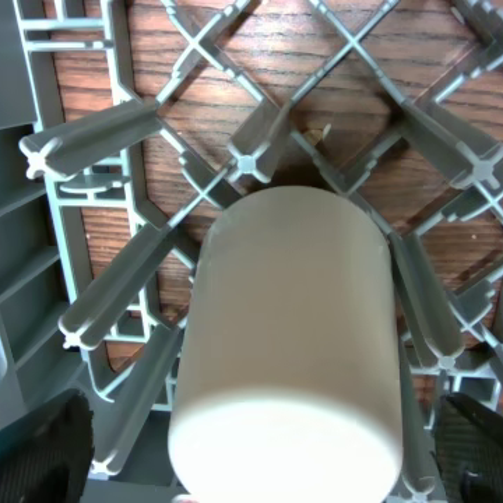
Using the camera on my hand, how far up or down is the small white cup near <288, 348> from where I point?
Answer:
up by 0.2 inches
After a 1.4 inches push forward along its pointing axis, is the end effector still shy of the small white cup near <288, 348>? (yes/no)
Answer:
no
